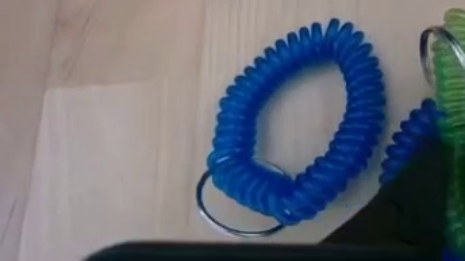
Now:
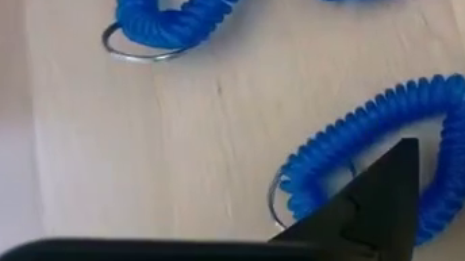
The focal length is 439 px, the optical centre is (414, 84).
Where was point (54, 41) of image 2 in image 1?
[72, 154]
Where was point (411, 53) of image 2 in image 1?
out of view
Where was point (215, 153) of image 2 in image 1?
out of view
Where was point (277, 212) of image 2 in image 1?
out of view
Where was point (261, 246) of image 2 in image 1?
on the gripper
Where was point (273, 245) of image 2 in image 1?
on the gripper
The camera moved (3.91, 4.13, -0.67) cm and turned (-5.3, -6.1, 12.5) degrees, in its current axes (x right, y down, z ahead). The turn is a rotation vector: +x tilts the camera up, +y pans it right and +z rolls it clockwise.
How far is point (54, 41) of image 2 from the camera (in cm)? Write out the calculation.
In image 1: (72, 154)
Lens distortion: too large to triangulate
Depth ≈ 14.1 cm
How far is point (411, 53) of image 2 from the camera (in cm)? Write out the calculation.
In image 1: out of view, so can't triangulate
Depth ≈ 11.6 cm
